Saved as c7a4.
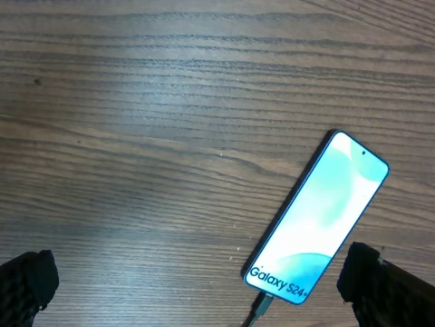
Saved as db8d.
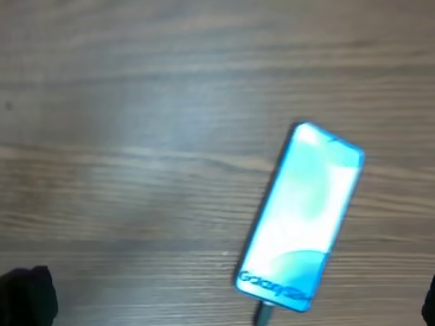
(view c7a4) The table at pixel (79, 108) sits 20.0 cm from the camera.
